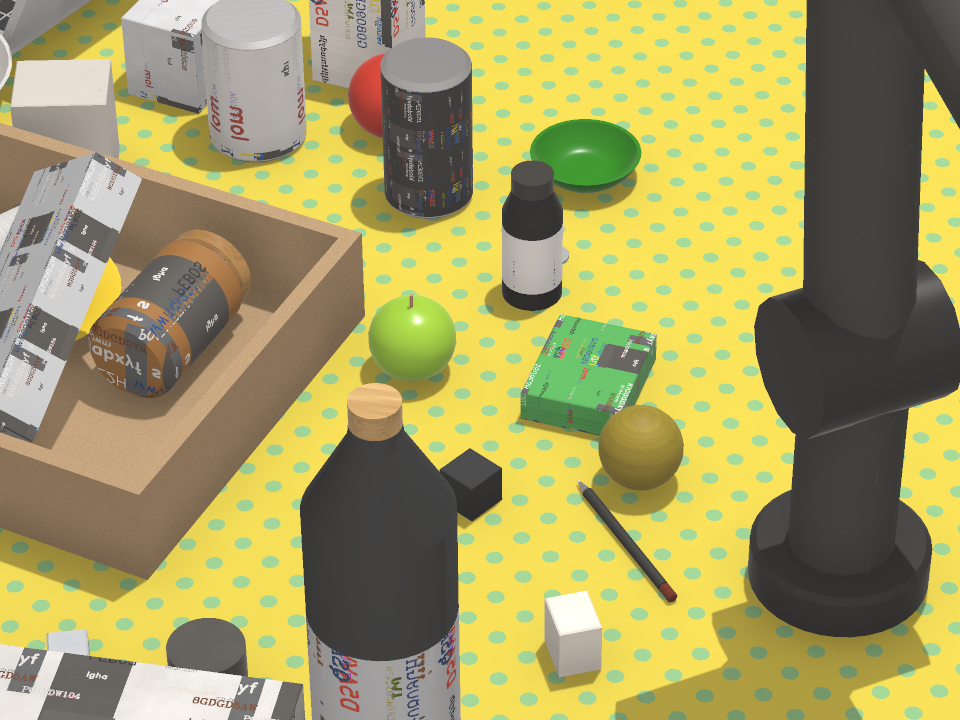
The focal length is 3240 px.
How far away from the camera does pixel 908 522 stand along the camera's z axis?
2085mm

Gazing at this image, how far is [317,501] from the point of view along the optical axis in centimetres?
178.9

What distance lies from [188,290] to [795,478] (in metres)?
0.458

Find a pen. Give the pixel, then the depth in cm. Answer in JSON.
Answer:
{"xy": [628, 543], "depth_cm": 211.3}

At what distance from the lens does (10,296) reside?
85.09 inches

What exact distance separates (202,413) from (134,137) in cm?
42.2

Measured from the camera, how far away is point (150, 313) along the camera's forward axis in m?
2.198

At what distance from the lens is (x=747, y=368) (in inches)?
88.87

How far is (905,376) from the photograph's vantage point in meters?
1.939

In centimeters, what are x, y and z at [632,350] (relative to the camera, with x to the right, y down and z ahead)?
(10.5, -0.7, 223.5)

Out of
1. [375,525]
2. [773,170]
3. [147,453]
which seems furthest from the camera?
[773,170]

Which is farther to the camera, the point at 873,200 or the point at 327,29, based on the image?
the point at 327,29

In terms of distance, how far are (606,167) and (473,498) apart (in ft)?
1.300

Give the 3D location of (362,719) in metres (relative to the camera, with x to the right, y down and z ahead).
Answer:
(-0.067, 0.206, 1.858)

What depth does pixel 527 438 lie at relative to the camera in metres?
2.203

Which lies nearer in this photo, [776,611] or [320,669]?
[320,669]

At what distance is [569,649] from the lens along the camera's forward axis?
2015 mm

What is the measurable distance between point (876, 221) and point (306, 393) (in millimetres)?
513
